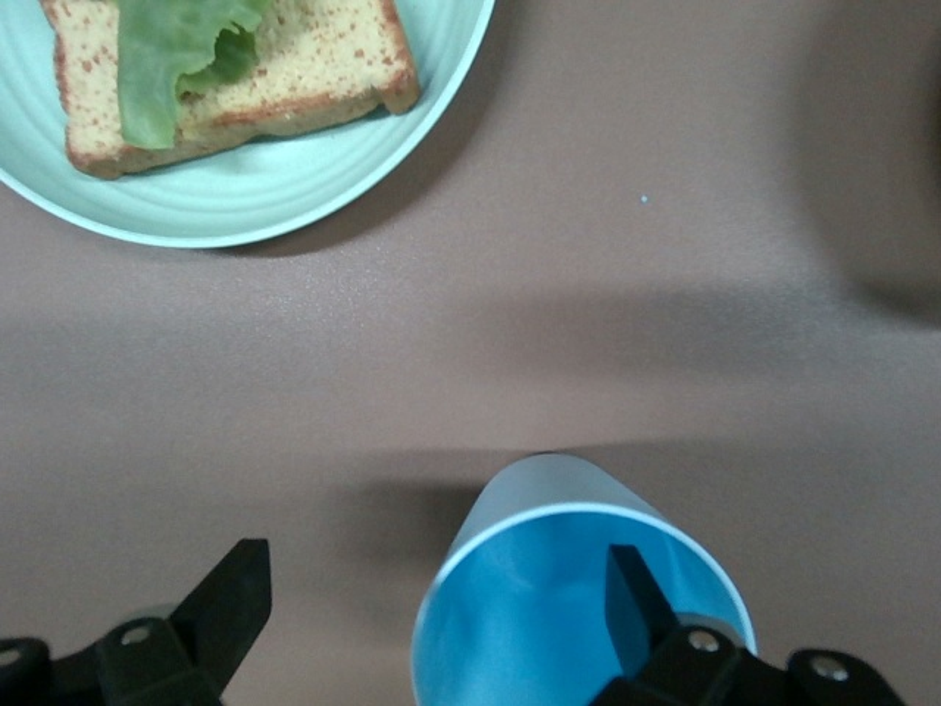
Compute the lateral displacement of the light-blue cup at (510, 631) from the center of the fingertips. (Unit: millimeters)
22 millimeters to the right
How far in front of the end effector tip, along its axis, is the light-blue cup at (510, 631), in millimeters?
22 millimeters
